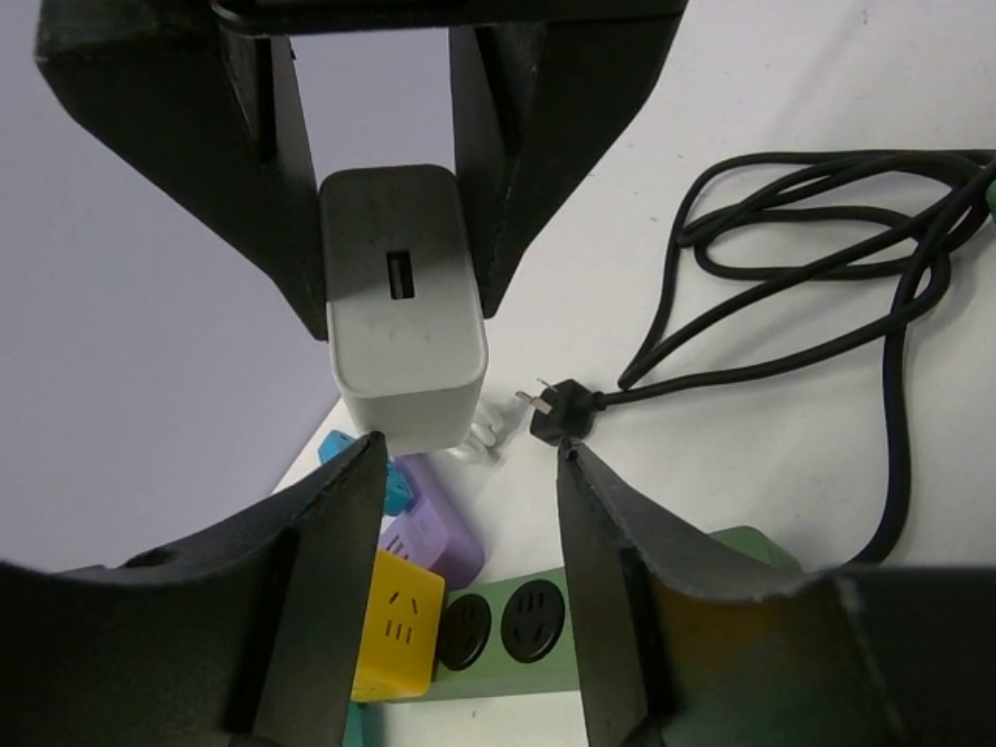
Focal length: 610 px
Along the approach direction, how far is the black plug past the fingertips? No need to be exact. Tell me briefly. Around 13 cm to go.
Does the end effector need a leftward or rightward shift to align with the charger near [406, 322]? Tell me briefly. Left, that's it.
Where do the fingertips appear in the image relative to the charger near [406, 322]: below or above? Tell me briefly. In the image, the fingertips are below the charger near [406, 322].
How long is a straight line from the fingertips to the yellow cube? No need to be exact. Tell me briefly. The yellow cube is 18 cm away.
